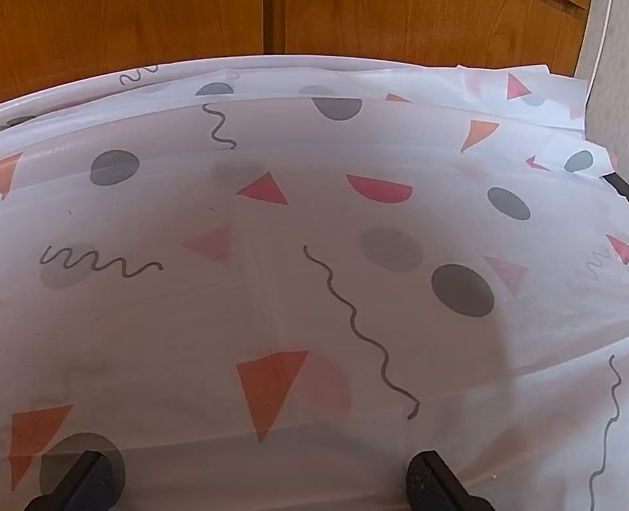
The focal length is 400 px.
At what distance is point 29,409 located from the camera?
10.6 centimetres

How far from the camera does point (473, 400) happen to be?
0.13m

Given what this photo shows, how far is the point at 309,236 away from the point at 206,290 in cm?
5.6

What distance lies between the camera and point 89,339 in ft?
0.43

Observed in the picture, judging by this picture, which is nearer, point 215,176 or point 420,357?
point 420,357

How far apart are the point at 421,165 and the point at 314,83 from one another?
13.5cm

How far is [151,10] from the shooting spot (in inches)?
11.37

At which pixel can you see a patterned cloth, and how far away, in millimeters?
(268, 291), 157 millimeters

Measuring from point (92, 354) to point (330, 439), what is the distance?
0.09 meters

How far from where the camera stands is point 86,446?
10.0 centimetres

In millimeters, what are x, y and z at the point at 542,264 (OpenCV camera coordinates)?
(124, -1, 194)

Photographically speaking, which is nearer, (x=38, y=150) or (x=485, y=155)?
(x=38, y=150)

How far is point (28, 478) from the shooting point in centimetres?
8.7

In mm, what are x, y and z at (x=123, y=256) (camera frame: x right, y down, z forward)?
(-85, -2, 168)

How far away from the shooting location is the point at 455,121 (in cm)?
25.7

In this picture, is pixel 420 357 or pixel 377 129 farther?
pixel 377 129

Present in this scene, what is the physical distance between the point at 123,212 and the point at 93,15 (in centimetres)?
23.7

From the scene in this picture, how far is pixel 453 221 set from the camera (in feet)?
0.69
